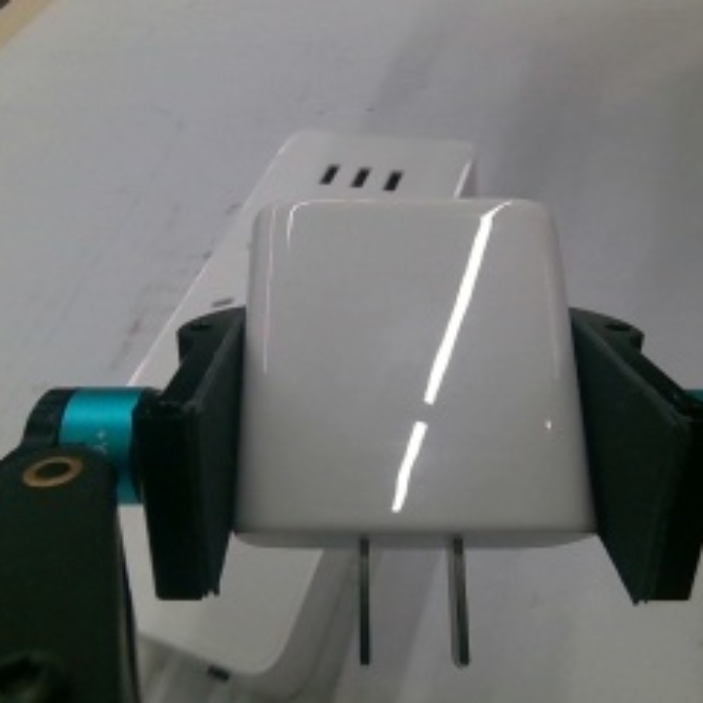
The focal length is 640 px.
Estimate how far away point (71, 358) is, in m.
0.269
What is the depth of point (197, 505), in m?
0.077
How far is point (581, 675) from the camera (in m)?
0.169
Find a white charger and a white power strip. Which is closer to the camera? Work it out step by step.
White charger: pixel (411, 420), depth: about 9.0 cm
White power strip: pixel (253, 631), depth: about 16.0 cm
Depths: 9.0 < 16.0
Closer: white charger
